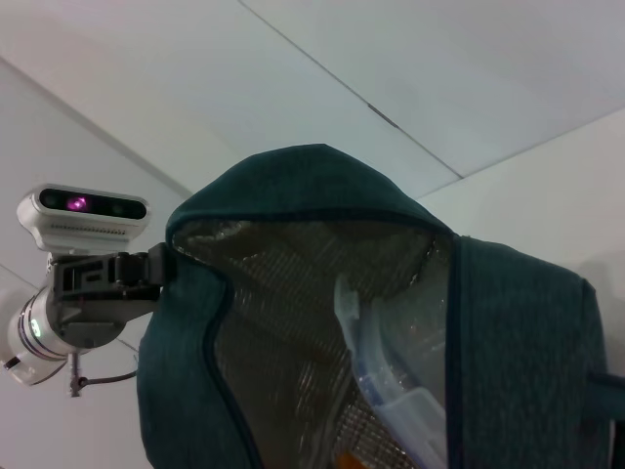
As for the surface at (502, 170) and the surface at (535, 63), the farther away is the surface at (502, 170).
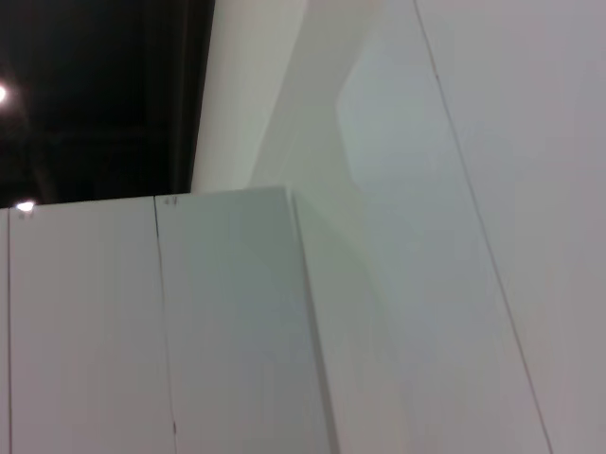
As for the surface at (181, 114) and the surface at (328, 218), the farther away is the surface at (181, 114).
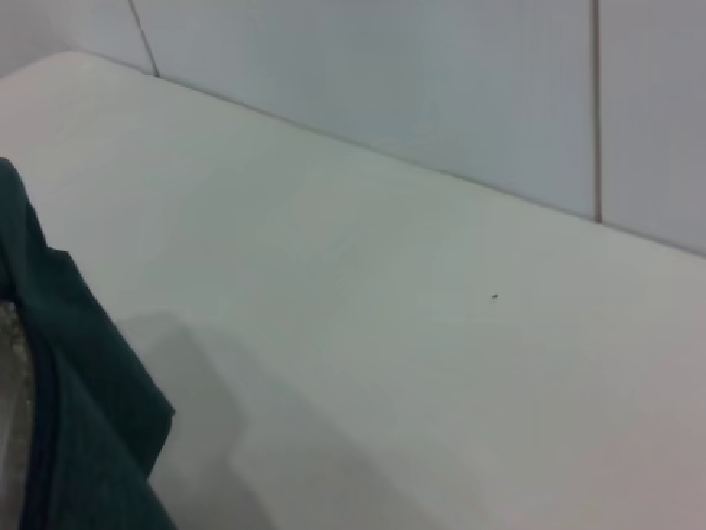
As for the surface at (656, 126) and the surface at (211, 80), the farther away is the surface at (211, 80).
